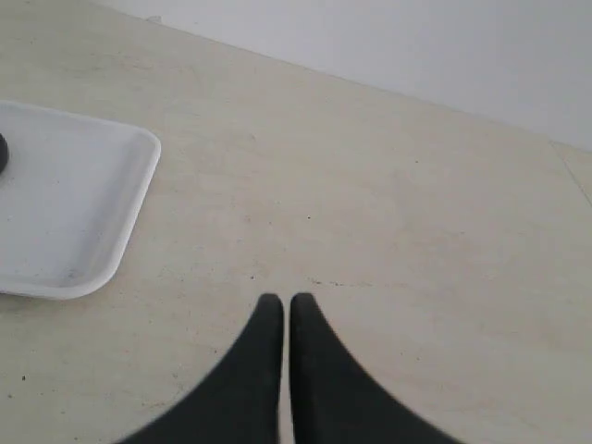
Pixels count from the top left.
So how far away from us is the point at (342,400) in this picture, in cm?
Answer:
I'd say 7.1cm.
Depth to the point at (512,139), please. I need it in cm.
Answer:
It's 63.4cm away.
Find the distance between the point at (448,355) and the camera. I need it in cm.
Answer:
32.1cm, roughly.
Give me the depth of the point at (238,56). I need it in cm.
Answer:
Looks like 61.6cm.
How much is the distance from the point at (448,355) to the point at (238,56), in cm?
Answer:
46.1cm
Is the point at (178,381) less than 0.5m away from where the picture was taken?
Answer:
Yep
